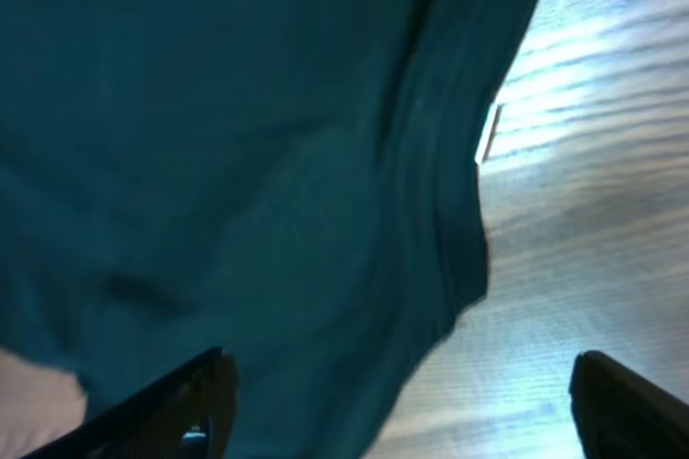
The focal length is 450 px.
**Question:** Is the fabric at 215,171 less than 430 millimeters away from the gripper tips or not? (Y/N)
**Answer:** Y

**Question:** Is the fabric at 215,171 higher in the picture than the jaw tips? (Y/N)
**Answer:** Y

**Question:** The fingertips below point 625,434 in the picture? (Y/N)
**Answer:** N

